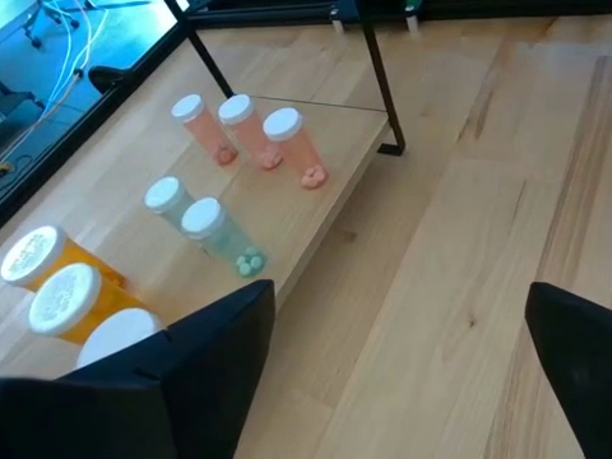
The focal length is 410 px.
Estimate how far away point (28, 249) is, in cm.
27.7
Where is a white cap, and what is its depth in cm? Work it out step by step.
Position in the image: (131, 324)
Endpoints: (82, 349), (151, 315)
Size in pixels = √((151 - 82)² + (349 - 315)²) = 77 px
True size ≈ 4.0 cm
Distance = focal length · true size / size in pixels = 410 · 4.0 / 77 = 21.3 cm
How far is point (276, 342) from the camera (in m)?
0.309
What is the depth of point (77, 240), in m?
0.458
